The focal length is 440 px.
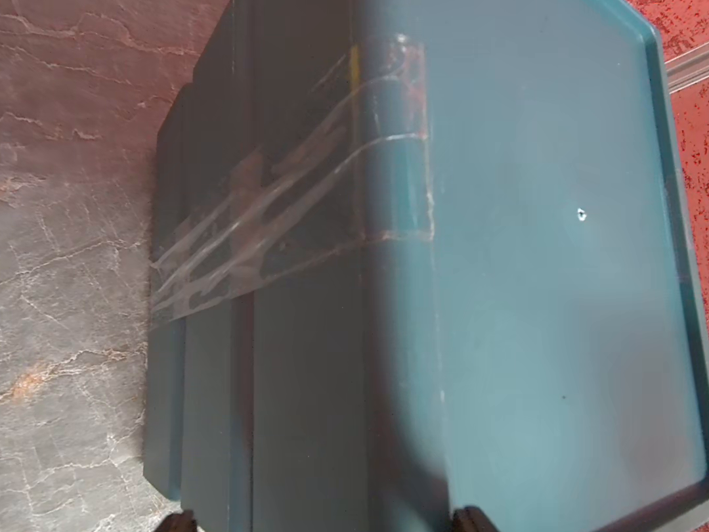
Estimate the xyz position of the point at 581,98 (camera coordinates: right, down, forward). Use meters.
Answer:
(0.085, -0.059, 0.177)

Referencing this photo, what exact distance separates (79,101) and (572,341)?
0.30 metres

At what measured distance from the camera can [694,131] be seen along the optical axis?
0.69 metres

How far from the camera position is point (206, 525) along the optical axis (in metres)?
0.15

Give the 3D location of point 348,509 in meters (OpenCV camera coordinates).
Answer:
(-0.002, 0.047, 0.089)

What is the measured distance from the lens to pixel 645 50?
225 mm

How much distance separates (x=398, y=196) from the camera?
98 mm

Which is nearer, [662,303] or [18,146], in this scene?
[662,303]

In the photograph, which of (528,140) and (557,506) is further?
(528,140)

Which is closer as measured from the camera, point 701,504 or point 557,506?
point 557,506

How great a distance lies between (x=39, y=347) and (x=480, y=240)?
0.24 metres

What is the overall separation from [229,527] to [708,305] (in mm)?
740

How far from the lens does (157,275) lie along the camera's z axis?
25.8 cm

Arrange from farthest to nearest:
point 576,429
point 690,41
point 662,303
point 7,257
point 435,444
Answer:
1. point 690,41
2. point 7,257
3. point 662,303
4. point 576,429
5. point 435,444

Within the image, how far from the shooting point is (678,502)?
6.55 inches

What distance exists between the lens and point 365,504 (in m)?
0.09

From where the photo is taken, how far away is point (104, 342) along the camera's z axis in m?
0.25

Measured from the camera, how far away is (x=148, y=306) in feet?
0.88

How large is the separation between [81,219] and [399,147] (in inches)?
9.25

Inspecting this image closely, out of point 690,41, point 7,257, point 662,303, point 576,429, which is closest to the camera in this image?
point 576,429

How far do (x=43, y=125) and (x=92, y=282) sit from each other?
92 millimetres

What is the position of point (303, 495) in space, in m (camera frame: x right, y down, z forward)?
(-0.013, 0.051, 0.103)
